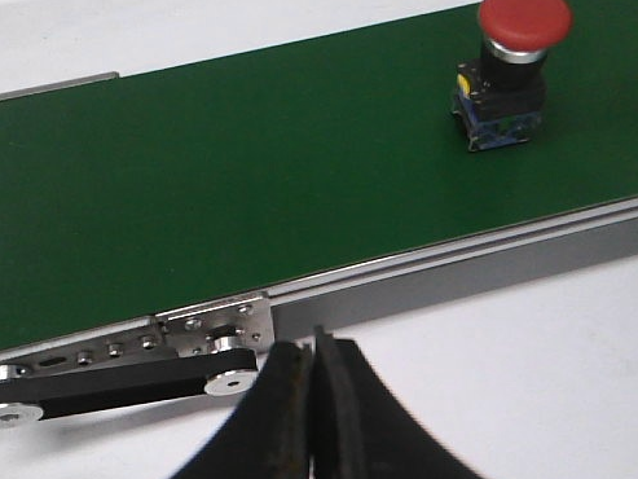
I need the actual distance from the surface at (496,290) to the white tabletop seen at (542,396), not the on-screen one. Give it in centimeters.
Around 6.3 centimeters.
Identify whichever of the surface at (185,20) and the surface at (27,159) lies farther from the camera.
The surface at (185,20).
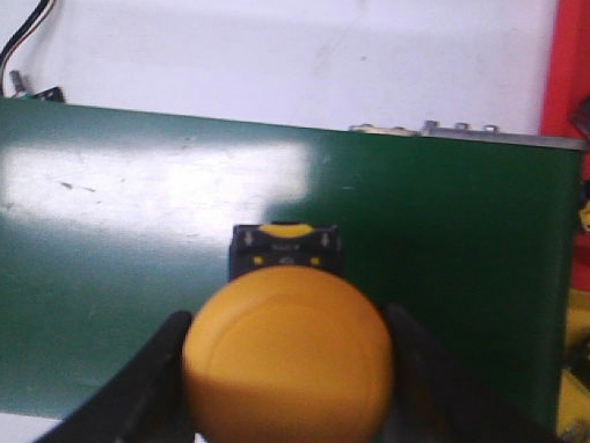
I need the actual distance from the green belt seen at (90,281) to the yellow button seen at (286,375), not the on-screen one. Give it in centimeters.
Around 19.7 centimeters.
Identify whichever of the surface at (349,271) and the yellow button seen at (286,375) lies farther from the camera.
The surface at (349,271).
